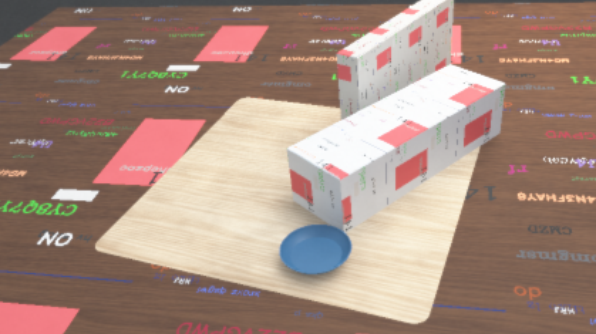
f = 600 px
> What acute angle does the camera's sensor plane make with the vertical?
34 deg
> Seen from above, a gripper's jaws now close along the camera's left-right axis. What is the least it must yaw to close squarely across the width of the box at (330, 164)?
55 deg
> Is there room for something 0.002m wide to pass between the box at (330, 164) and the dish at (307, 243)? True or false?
true
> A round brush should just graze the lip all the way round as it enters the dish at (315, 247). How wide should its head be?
0.054m
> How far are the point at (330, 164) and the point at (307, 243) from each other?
0.066m
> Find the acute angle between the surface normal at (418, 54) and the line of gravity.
90 deg
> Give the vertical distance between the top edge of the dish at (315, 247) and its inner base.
0.007m
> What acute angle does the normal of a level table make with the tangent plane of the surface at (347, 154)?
90 deg
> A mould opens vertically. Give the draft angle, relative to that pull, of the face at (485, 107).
0 deg
